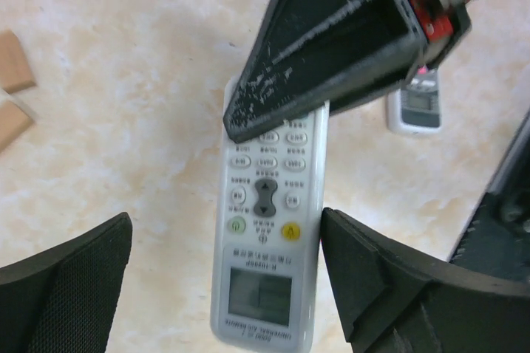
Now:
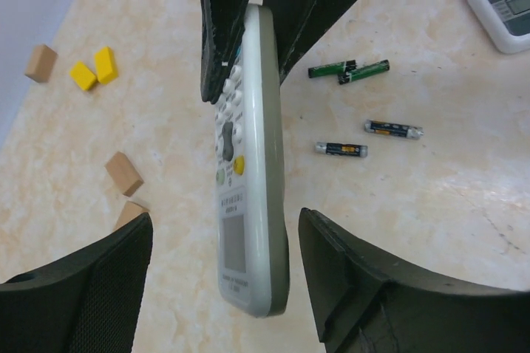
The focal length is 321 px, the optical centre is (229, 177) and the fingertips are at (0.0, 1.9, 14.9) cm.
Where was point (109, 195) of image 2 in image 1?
out of view
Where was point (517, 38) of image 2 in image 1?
[402, 124]
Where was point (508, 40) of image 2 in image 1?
[397, 123]
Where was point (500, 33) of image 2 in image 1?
[394, 116]
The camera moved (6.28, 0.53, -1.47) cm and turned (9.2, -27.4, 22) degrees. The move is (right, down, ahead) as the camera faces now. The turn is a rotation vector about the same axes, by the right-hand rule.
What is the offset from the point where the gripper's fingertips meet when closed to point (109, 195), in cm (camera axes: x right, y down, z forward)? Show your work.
In image 1: out of view, so can't triangulate
Depth ≈ 37.1 cm
Right of the camera ≈ -14.1 cm
Down from the camera ≈ 2.1 cm
Offset = (right, down, depth) - fingertips = (-14.1, 2.1, 37.1) - (0.0, 1.9, 14.9) = (-14.1, 0.2, 22.2) cm
Between the fingers? no
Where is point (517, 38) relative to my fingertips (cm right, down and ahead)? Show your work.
In image 1: (402, 124)
Lens distortion: small
With the camera's turn undone = (402, 124) rotated by (-9.2, 27.4, -22) degrees = (630, 36)
Parallax in x = 630 - 517 = 113 px
Pixels from centre = 630 - 229 = 401 px
Depth = (focal length · move right - pixels from centre · move ahead) / parallax = (321 · 6.28 - 401 · (-1.47)) / 113 = (2015.88 - (-589.47)) / 113 = 2605.35 / 113 = 23.1 cm
Right of the camera ≈ 21.0 cm
Down from the camera ≈ -10.1 cm
Offset = (right, down, depth) - fingertips = (21.0, -10.1, 23.1) - (0.0, 1.9, 14.9) = (21.0, -12.0, 8.2) cm
Between the fingers? no
